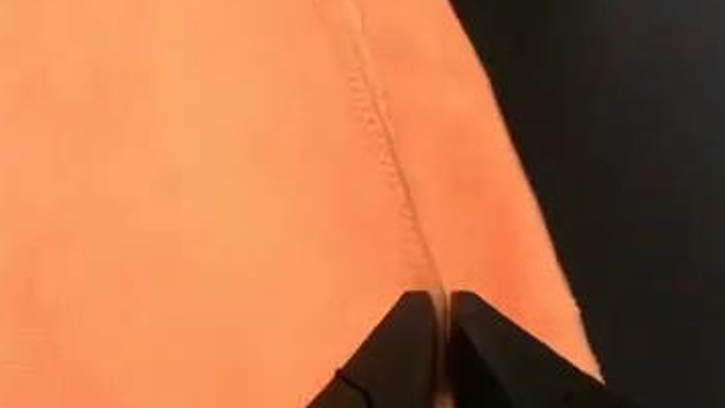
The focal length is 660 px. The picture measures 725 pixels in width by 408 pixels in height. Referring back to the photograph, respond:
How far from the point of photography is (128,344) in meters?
0.187

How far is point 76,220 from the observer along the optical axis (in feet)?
0.689

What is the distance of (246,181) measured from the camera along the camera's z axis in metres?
0.214

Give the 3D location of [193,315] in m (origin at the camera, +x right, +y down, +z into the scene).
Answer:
(-0.049, 0.032, 0.191)

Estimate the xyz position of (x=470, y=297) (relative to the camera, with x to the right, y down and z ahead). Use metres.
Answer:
(0.017, 0.015, 0.104)

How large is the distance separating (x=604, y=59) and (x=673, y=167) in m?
0.053

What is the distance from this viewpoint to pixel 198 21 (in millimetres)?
251

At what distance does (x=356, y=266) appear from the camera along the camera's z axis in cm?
19.7

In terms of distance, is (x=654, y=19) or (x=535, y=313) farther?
(x=654, y=19)

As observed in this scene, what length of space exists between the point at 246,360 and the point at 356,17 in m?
0.138

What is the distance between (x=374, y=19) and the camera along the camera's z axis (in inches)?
10.12

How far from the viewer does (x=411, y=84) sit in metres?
0.239

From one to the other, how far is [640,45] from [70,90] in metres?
0.215

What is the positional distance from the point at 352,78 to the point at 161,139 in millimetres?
69

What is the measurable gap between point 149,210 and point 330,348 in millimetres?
75

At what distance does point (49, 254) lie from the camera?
0.204 metres

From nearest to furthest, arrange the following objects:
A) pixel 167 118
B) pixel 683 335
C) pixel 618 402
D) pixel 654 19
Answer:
pixel 618 402 < pixel 683 335 < pixel 167 118 < pixel 654 19

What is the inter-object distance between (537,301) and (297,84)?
0.362ft

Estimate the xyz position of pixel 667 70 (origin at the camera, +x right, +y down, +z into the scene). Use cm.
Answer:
(11.7, -5.1, 24.8)

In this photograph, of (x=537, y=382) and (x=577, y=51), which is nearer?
(x=537, y=382)

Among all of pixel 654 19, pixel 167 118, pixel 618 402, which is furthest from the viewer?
pixel 654 19

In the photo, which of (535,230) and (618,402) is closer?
(618,402)

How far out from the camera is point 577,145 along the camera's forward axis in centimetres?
23.0
